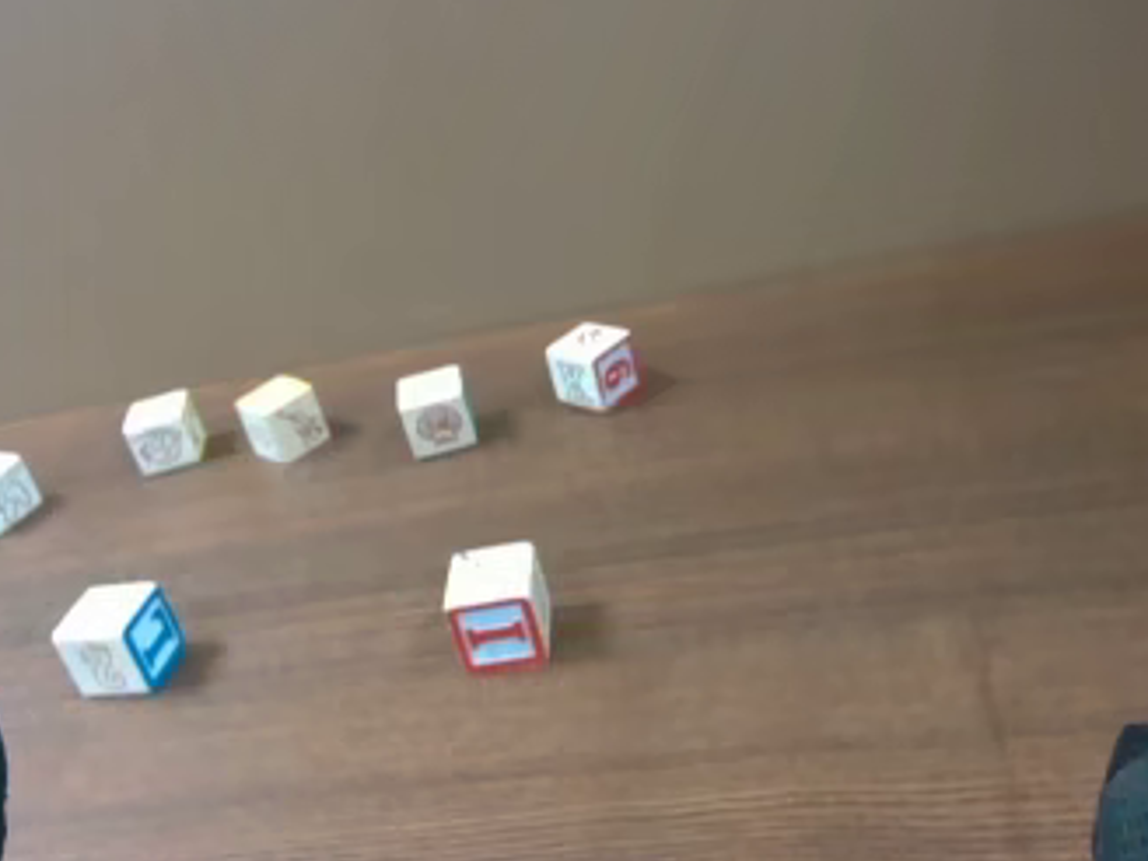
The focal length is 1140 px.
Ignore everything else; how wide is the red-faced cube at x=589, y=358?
Best guess: 4.1 centimeters.
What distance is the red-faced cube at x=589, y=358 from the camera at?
I'd estimate 52.1 centimeters.
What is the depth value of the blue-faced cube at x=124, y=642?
It's 40.8 centimeters away.
